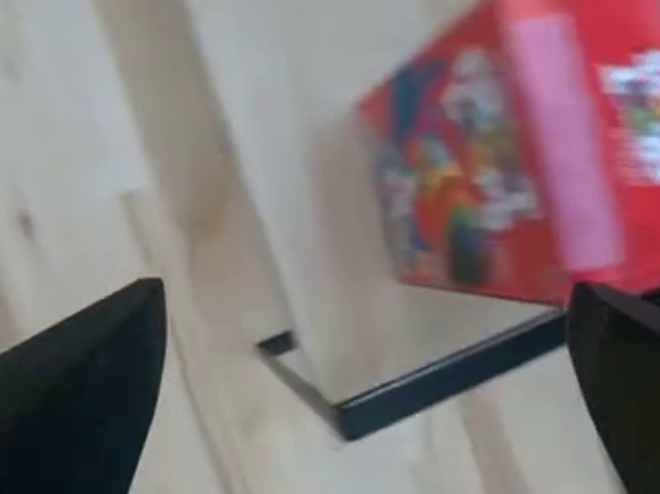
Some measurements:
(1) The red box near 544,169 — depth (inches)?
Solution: It's about 5.7 inches away.
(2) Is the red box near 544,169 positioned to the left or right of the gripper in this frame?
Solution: Easy: right.
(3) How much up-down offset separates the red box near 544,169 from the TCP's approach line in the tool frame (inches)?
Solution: Looks like 0.4 inches up.
